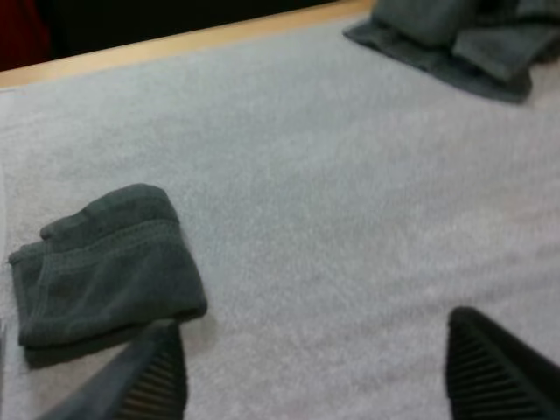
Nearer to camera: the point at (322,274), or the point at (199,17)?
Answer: The point at (322,274)
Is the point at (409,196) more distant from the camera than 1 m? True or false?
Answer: False
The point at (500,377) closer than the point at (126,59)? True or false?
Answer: True
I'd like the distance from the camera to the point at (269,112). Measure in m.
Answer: 0.646 m
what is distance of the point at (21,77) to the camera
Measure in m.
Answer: 0.735 m
